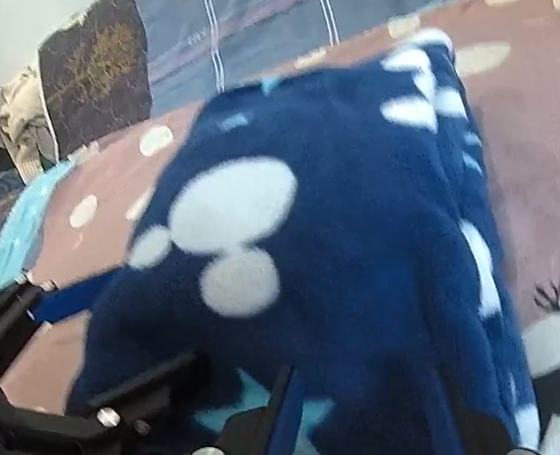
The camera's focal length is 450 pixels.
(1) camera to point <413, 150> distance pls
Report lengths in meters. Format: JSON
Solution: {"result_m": 0.172}
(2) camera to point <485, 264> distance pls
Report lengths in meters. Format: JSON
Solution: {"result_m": 0.151}
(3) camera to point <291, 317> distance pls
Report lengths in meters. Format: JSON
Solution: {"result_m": 0.154}
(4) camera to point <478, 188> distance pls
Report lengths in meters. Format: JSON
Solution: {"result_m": 0.189}
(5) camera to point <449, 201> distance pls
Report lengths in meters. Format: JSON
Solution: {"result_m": 0.157}
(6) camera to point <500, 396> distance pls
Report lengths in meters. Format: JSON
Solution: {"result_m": 0.122}
